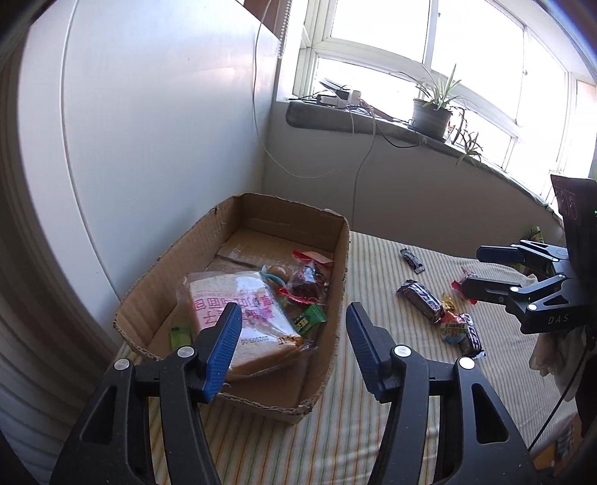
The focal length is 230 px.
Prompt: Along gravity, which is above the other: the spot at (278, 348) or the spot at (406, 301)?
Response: the spot at (278, 348)

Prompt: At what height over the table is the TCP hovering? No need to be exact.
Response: 101mm

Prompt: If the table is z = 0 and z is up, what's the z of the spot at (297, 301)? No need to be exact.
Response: 27mm

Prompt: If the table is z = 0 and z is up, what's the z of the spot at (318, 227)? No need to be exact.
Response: 36mm

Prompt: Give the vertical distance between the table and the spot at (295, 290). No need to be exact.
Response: 32mm

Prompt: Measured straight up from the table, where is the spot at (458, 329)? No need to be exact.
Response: 17mm

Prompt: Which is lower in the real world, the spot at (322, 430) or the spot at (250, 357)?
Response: the spot at (322, 430)

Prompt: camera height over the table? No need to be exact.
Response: 208mm

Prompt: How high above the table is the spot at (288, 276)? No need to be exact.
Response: 31mm

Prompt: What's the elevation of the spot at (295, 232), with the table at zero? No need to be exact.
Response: 17mm

